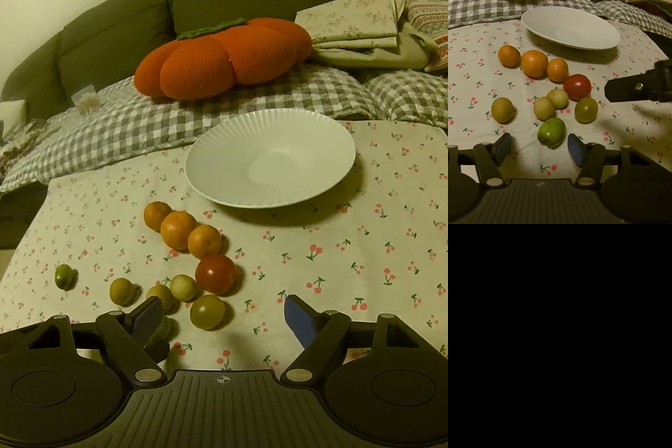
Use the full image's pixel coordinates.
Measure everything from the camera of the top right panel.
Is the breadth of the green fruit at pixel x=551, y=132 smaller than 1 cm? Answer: No
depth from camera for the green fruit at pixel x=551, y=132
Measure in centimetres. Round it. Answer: 15
